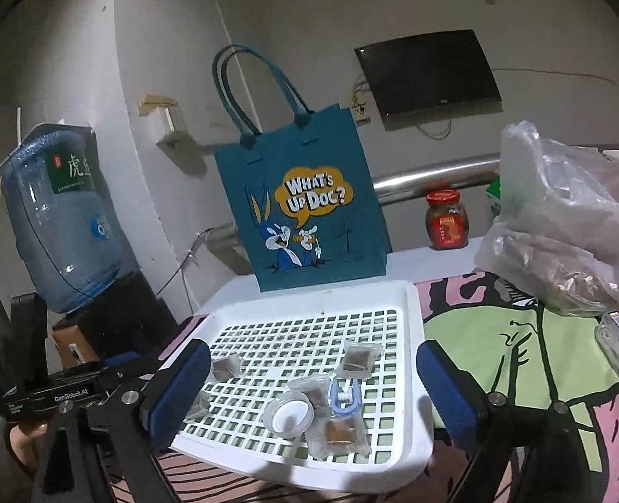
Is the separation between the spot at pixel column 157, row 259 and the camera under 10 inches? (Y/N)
N.
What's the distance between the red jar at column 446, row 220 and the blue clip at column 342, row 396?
14.1 inches
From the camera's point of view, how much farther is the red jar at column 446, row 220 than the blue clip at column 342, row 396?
Something like 9.0 inches.
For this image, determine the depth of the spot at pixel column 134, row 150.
Roughly 18.5 inches from the viewpoint.
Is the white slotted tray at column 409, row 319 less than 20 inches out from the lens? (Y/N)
Y.
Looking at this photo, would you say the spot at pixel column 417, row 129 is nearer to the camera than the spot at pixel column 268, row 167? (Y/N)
N.
